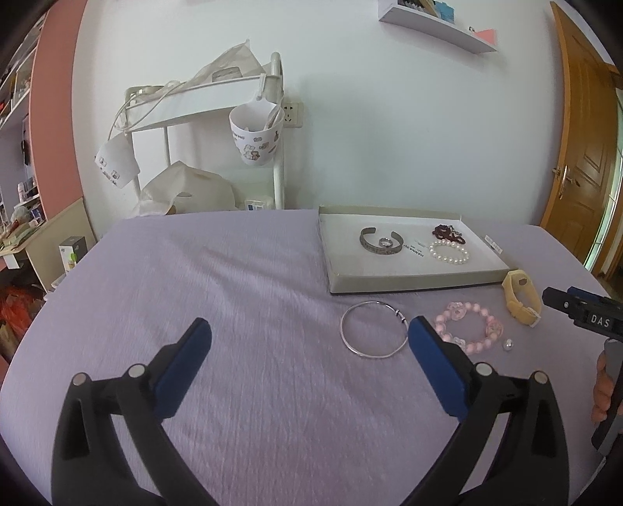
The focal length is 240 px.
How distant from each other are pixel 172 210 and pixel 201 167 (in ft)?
1.18

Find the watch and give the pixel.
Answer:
[520, 300]

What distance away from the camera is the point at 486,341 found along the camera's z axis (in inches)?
7.35

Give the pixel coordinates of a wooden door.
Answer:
(584, 156)

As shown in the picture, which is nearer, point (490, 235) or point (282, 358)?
point (282, 358)

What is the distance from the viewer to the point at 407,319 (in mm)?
228

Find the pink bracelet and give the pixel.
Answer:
(473, 327)

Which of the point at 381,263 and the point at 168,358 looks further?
the point at 381,263

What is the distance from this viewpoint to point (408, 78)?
57.5 cm

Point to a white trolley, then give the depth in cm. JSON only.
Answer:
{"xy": [194, 101], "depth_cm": 36.3}

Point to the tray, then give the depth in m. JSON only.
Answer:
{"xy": [413, 282], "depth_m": 0.253}

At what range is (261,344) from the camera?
0.20m

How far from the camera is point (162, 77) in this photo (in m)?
0.52

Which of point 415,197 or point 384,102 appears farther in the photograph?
point 415,197

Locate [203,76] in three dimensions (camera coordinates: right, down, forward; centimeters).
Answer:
(-20.7, -34.6, 33.5)

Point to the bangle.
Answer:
[374,329]

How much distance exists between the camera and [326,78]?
1.920 feet

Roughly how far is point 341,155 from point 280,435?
0.76 metres

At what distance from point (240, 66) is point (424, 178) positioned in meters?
0.70

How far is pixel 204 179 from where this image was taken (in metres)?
0.55

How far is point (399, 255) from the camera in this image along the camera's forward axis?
0.33 meters

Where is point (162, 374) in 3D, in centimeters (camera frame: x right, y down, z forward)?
(-4.9, 4.0, 6.1)

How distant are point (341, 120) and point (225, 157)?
398 millimetres
